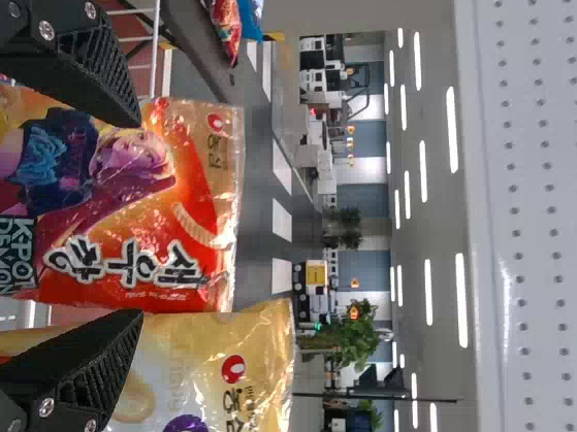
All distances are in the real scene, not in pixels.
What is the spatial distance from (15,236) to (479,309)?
28.8 centimetres

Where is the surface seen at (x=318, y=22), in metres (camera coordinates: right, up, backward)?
(0.163, 1.064, -2.211)

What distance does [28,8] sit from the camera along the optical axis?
102 millimetres

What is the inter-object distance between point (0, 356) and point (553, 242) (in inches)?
13.93

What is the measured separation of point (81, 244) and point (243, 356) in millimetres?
117

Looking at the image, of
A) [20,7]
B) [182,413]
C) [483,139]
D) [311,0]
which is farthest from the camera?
[311,0]

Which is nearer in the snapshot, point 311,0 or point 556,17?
point 556,17

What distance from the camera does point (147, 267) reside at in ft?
0.83

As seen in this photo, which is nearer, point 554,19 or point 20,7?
point 20,7

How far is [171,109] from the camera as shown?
0.28 m

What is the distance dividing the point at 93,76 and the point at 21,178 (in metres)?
0.13

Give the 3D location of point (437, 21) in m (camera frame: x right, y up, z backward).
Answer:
(0.798, 1.052, -2.153)

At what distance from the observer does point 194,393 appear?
238 mm

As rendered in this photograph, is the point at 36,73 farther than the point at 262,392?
No

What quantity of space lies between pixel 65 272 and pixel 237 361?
114mm

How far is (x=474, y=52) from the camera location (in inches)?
11.70

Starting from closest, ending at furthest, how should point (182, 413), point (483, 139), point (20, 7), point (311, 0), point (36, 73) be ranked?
point (20, 7) → point (36, 73) → point (182, 413) → point (483, 139) → point (311, 0)

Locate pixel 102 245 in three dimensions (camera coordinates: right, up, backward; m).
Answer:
(-0.109, -0.018, -0.241)

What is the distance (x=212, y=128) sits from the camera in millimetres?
293

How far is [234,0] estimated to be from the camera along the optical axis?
4.331 feet

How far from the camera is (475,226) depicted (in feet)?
0.91

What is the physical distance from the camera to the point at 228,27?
129.3 centimetres

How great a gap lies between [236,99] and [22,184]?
1424 millimetres
